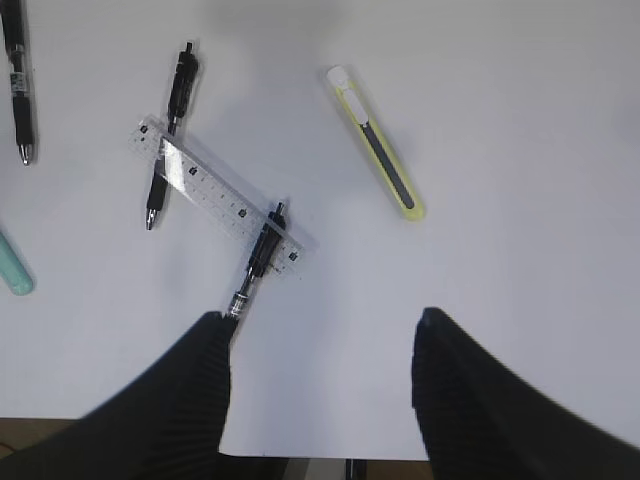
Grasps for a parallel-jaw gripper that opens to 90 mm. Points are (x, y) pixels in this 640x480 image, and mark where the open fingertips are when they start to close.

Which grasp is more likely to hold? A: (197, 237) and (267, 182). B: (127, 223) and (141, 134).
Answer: A

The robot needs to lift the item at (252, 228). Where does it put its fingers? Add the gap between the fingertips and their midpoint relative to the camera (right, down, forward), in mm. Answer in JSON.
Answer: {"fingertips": [[200, 233], [212, 143]], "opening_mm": 69, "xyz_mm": [-88, -25, 376]}

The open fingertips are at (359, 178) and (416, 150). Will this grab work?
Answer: Yes

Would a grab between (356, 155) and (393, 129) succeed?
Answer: Yes

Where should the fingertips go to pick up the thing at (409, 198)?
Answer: [[355, 156], [397, 132]]

